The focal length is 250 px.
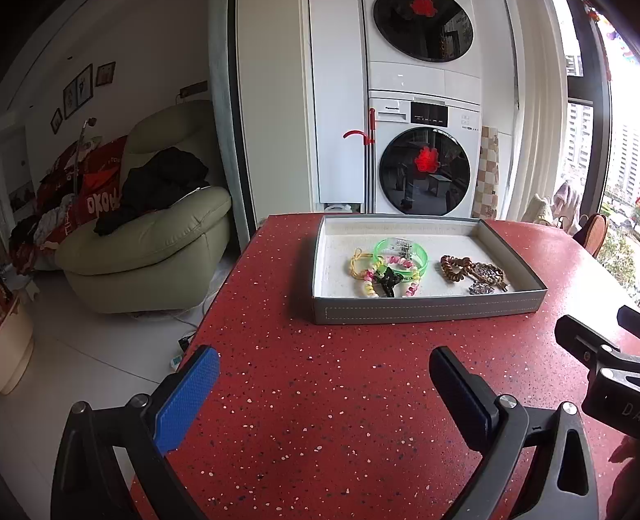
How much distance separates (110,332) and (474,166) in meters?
2.098

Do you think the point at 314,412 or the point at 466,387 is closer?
the point at 466,387

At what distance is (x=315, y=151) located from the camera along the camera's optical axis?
115.7cm

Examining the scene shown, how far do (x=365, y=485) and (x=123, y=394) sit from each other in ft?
3.465

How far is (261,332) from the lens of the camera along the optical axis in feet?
0.827

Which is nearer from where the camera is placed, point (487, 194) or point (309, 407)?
point (309, 407)

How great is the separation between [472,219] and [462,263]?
0.476 ft

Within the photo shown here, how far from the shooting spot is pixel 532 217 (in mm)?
733

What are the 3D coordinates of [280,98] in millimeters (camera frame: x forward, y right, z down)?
(805, -151, -608)

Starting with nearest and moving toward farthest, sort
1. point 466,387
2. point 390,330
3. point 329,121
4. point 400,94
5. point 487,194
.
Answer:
point 466,387, point 390,330, point 400,94, point 329,121, point 487,194

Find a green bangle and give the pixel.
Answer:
(419,250)

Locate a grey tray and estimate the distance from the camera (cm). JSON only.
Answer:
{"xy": [427, 312], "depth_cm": 23.5}

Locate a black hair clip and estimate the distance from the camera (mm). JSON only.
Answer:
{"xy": [387, 280], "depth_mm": 281}

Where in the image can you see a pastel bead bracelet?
(368, 287)

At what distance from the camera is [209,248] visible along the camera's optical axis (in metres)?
0.889

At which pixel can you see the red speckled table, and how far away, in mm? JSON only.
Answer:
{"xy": [321, 404], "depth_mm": 178}

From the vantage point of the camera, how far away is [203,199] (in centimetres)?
86.9

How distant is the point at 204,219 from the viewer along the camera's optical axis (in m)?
0.793

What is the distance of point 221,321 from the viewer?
10.53 inches

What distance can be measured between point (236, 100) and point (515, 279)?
1048 mm

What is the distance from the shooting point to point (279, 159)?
3.072ft

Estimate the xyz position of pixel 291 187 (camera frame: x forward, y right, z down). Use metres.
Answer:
(0.996, -0.117, -0.296)

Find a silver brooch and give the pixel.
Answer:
(480, 289)
